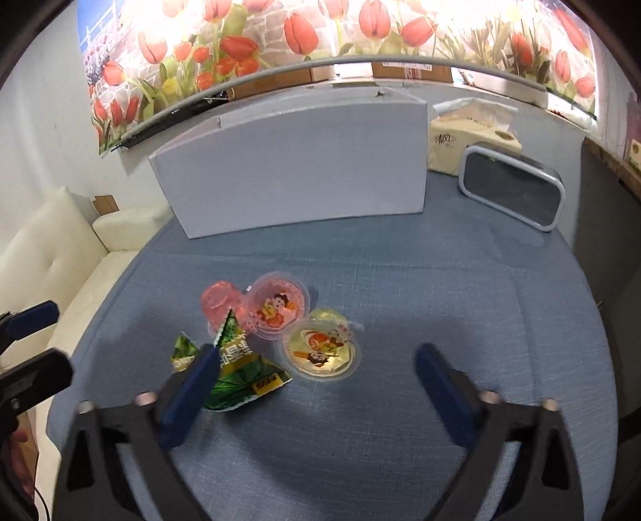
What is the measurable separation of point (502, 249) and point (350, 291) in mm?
159

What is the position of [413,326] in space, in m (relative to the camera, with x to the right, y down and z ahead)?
(0.066, 0.034, 0.156)

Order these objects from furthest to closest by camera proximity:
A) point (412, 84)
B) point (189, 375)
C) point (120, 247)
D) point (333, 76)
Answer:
point (120, 247) → point (333, 76) → point (412, 84) → point (189, 375)

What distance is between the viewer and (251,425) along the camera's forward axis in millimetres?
126

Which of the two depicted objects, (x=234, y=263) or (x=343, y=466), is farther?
(x=234, y=263)

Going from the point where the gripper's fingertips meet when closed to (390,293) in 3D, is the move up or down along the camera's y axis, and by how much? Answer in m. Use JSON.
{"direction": "up", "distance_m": 0.023}

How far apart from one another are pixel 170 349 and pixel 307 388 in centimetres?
12.0

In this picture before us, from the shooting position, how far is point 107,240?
863 millimetres

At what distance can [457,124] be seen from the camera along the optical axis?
240 mm

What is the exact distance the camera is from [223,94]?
0.449m

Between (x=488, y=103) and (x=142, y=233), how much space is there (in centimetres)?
101.7

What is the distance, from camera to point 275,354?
0.521 ft

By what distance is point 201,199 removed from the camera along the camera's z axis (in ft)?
0.780

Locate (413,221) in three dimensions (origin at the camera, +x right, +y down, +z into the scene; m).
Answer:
(0.098, -0.055, 0.232)

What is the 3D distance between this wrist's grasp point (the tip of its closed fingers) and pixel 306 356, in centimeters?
2.6

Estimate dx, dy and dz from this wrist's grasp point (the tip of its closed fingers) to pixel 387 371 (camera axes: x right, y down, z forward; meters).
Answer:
(0.042, 0.022, 0.009)

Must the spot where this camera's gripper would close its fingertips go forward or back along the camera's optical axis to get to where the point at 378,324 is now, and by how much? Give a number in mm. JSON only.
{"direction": "forward", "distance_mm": 34}

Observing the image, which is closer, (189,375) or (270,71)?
(189,375)

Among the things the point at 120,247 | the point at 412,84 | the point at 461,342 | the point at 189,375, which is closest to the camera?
the point at 189,375

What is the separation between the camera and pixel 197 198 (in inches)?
9.31

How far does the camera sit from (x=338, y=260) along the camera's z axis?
0.211 meters

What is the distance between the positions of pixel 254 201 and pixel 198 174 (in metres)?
0.067

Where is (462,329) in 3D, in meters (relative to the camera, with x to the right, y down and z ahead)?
(0.100, 0.036, 0.146)

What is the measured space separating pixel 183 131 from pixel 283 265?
59.1 cm

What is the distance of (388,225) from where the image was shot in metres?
0.235

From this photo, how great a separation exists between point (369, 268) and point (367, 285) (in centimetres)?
1.8

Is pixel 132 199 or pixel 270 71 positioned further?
pixel 132 199
